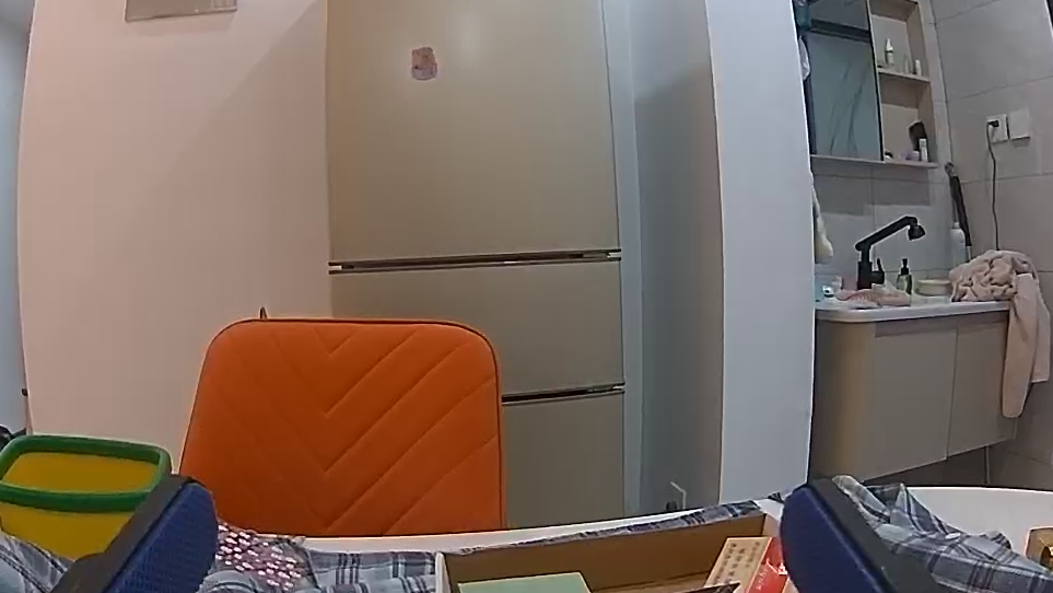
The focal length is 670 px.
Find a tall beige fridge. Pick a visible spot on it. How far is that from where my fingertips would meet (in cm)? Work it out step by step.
Where the fingertips would meet: pixel (491, 461), depth ≈ 13.1 cm
Tall beige fridge: pixel (469, 101), depth ≈ 115.9 cm
Ahead = object depth - fingertip depth = 115.9 - 13.1 = 102.8 cm
Right of the fingertips ≈ -4.0 cm
Down from the fingertips ≈ -36.1 cm
Total distance = sqrt(ahead^2 + right^2 + down^2) = sqrt(102.8^2 + (-4.0)^2 + (-36.1)^2) = 109.0 cm
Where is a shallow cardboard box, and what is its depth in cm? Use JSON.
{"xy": [627, 570], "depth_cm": 42.5}
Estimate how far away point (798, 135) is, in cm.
134.6
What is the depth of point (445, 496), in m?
0.586
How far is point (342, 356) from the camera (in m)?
0.654
